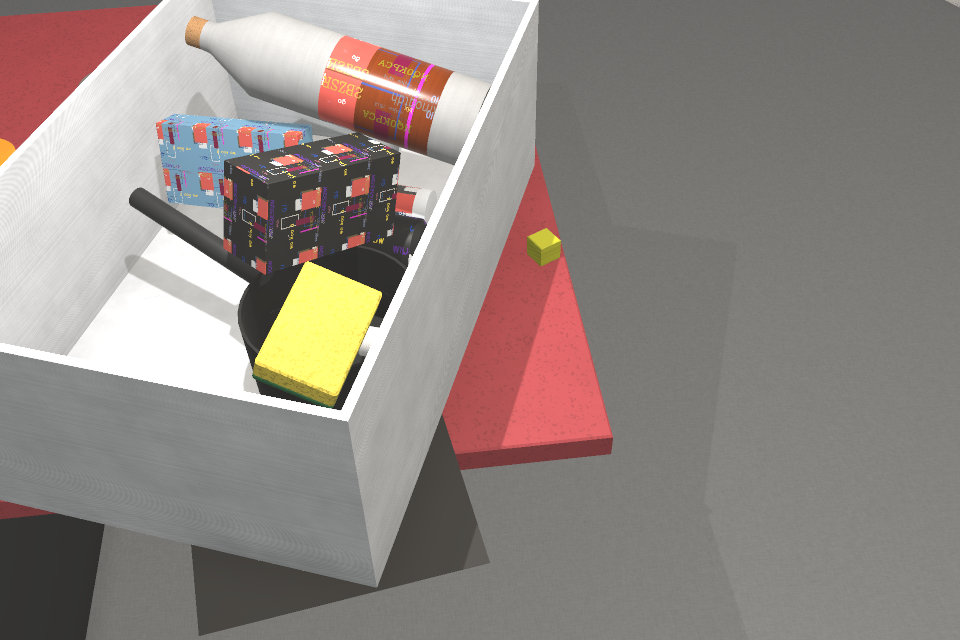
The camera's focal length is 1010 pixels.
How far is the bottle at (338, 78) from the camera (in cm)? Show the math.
Actual size ≈ 31.1 cm
Opposite edges: (186, 28), (473, 124)
Size in pixels = √((473 − 186)² + (124 − 28)²) = 303 px
Distance = focal length × actual size / size in pixels = 1010 × 31.1 / 303 = 103.7 cm
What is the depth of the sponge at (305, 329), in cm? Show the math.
Actual size ≈ 7.3 cm
Opposite edges: (277, 317), (356, 352)
Size in pixels = √((356 − 277)² + (352 − 317)²) = 86 px
Distance = focal length × actual size / size in pixels = 1010 × 7.3 / 86 = 85.7 cm
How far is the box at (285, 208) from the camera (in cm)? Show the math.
Actual size ≈ 17.3 cm
Opposite edges: (224, 221), (397, 185)
Size in pixels = √((397 − 224)² + (221 − 185)²) = 177 px
Distance = focal length × actual size / size in pixels = 1010 × 17.3 / 177 = 98.7 cm
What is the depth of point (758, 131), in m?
2.68
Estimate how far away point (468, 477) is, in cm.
191.2
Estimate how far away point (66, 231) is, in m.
1.00
